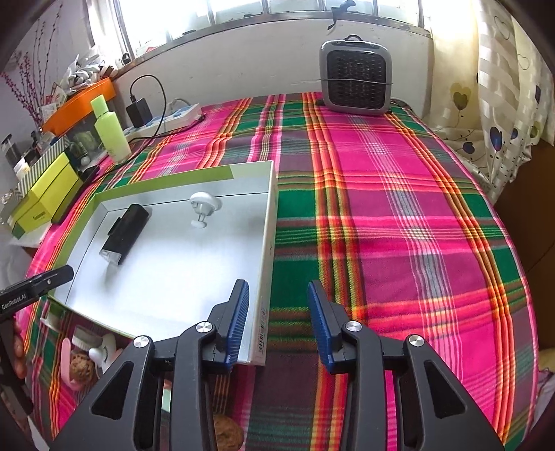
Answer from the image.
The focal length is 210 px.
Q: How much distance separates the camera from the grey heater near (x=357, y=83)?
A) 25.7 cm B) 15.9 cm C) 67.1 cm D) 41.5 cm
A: A)
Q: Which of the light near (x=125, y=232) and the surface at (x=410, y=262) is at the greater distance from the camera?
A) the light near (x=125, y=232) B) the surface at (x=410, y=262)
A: A)
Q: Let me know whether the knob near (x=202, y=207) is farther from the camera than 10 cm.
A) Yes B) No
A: A)
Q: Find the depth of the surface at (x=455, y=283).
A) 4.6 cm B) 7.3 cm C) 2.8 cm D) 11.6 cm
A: D)
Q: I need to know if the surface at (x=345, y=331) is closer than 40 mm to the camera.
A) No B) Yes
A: A)
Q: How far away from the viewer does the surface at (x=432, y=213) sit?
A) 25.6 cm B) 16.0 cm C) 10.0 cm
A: B)
